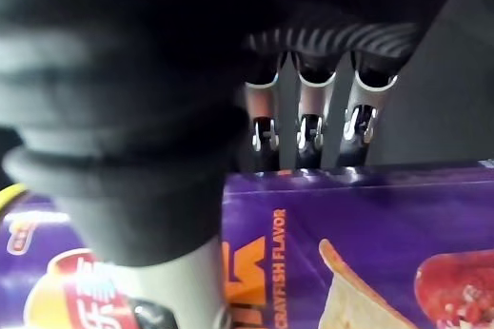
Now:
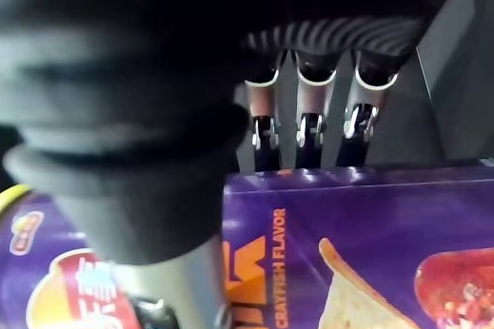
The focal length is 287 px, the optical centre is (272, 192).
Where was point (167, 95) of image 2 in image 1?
on the gripper
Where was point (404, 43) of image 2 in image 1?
on the gripper
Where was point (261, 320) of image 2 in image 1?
moved
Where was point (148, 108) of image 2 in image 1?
on the gripper
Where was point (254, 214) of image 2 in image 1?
moved
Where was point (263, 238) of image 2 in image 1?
moved
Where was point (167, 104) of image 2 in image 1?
on the gripper
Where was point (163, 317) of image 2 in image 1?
on the gripper
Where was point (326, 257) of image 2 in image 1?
moved
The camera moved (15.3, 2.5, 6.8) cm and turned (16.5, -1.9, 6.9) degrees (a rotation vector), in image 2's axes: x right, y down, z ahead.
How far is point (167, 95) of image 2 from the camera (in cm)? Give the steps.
In image 1: it moves with the camera, so can't triangulate
Depth by eye ≈ 4.3 cm
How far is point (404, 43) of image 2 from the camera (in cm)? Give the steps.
In image 1: it moves with the camera, so can't triangulate
Depth by eye ≈ 7.2 cm
